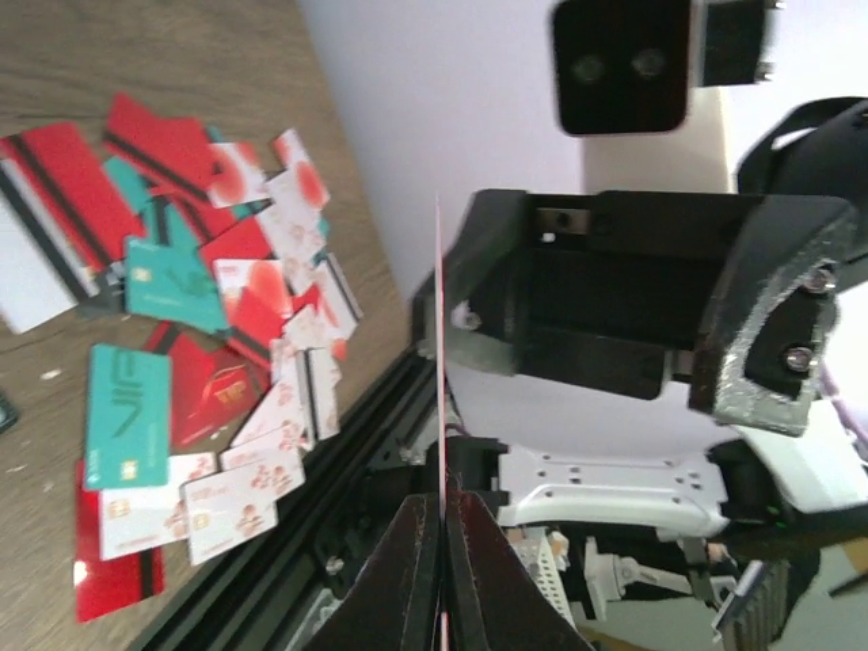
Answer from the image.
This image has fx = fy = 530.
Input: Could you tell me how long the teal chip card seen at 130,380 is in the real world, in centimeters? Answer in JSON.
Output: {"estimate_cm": 8.5}
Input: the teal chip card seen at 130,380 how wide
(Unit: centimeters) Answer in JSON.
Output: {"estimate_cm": 5.1}
